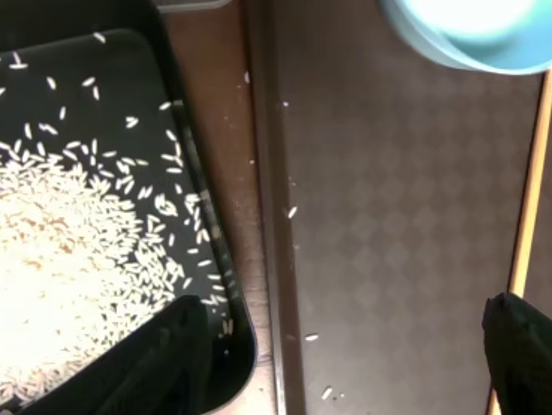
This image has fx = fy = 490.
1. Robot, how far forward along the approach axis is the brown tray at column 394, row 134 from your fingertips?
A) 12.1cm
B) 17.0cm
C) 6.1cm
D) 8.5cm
B
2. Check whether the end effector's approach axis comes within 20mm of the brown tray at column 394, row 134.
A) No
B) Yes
A
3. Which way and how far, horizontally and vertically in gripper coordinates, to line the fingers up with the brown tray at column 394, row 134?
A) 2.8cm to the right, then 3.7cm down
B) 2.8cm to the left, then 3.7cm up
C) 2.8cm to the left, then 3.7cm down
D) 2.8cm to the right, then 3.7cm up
A
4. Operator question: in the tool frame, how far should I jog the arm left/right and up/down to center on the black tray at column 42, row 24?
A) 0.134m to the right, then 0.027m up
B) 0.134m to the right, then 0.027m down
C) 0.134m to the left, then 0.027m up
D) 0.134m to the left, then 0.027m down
C
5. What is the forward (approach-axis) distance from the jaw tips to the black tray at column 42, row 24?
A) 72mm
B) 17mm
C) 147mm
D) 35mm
C
